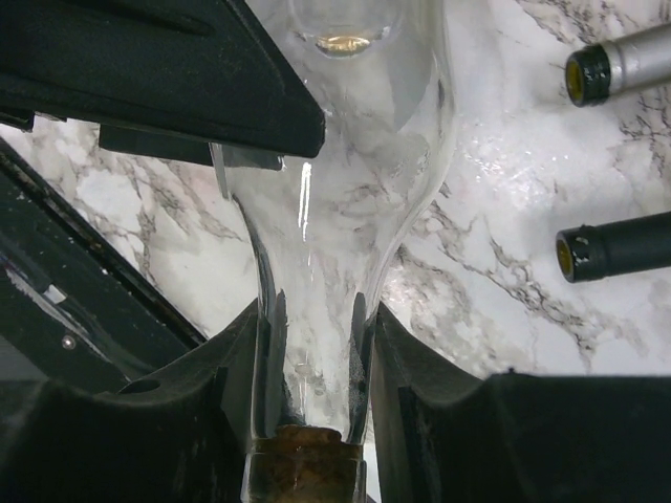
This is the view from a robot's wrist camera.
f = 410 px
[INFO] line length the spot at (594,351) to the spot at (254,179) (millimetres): 264
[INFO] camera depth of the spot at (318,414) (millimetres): 110
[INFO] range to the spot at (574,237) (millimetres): 212
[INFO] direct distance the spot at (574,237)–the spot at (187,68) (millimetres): 201
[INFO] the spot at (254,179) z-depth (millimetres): 120
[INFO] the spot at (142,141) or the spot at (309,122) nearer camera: spot at (309,122)
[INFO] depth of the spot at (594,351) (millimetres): 273
